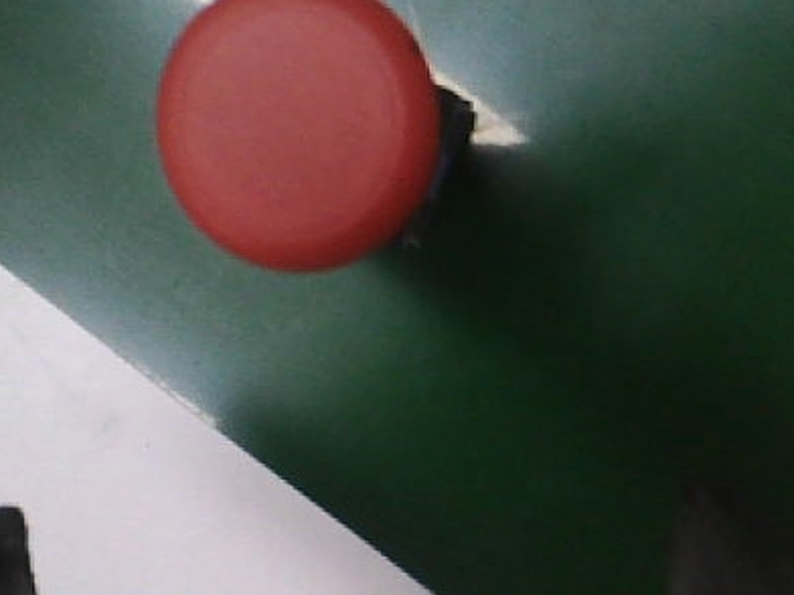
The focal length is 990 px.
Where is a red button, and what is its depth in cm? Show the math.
Position in the image: (296, 86)
Edges: (159, 121), (438, 121)
Span in the image = 438 - 159 = 279 px
Real span ≈ 2.7 cm
Depth = focal length * real span / span in the image = 990 * 2.7 / 279 = 9.6 cm
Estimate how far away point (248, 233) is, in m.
0.094
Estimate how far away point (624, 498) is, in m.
0.197
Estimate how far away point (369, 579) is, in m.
0.281
